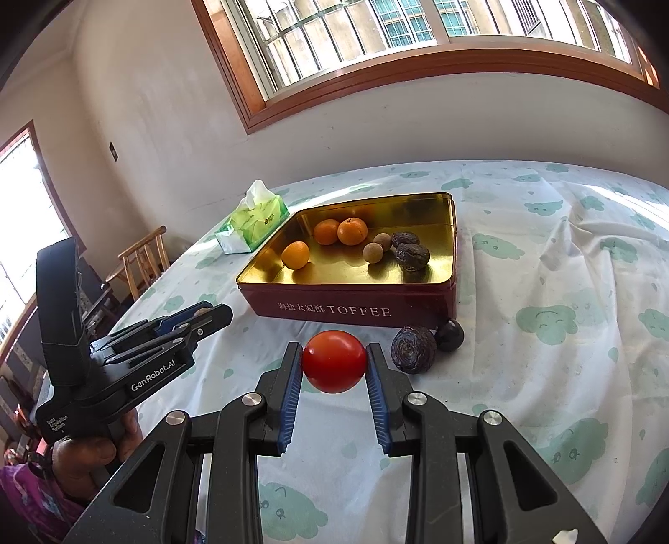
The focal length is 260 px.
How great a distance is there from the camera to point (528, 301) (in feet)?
0.609

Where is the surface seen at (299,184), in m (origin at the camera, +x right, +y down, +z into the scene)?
(-0.102, -0.295, 0.712)

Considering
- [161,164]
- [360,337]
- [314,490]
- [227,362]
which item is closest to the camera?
[314,490]

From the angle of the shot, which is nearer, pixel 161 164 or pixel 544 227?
pixel 544 227

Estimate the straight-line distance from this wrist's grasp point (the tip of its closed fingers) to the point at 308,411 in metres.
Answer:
0.090

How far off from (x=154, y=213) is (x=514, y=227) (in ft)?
8.001

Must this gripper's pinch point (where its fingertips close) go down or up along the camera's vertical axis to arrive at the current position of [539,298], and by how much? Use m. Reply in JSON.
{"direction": "up", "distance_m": 0.023}

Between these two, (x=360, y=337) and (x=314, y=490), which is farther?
(x=360, y=337)

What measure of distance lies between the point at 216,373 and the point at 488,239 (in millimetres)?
350

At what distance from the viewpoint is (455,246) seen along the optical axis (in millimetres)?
210

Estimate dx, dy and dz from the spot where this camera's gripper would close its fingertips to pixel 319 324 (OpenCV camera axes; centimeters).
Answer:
(-1.6, 0.5, 13.3)

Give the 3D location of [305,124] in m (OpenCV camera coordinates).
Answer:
(-0.093, -0.532, 0.736)

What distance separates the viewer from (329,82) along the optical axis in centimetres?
58.8

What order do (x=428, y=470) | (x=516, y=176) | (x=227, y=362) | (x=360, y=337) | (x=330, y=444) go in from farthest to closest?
(x=516, y=176) > (x=227, y=362) > (x=360, y=337) > (x=330, y=444) > (x=428, y=470)

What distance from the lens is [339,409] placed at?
182mm

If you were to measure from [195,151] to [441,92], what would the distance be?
1160mm

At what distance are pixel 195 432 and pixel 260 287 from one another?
0.673 ft

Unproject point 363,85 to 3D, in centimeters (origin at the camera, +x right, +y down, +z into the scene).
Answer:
(8.2, -55.6, 55.8)

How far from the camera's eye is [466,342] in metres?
0.188

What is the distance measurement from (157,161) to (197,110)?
0.690 metres

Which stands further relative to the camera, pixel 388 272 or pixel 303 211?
pixel 303 211

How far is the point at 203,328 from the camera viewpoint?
6.85 inches

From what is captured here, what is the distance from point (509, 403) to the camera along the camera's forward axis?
13.4 cm

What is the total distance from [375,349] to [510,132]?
0.694 m

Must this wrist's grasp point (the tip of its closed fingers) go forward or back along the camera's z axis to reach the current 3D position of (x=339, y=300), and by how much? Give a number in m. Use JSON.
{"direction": "forward", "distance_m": 0.098}

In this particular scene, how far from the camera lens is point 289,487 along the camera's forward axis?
14.1 cm

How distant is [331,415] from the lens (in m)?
0.180
